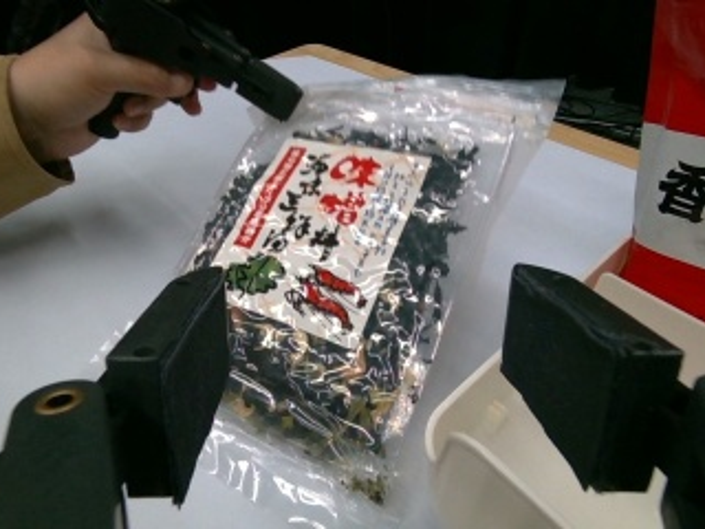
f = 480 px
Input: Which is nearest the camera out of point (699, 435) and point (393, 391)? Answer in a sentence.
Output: Point (699, 435) is closest.
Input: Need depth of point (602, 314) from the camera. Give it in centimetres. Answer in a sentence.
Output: I'd estimate 8.0 centimetres.
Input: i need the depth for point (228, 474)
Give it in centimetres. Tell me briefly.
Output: Depth: 23.2 centimetres.
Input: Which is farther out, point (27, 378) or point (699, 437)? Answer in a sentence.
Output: The more distant is point (27, 378).
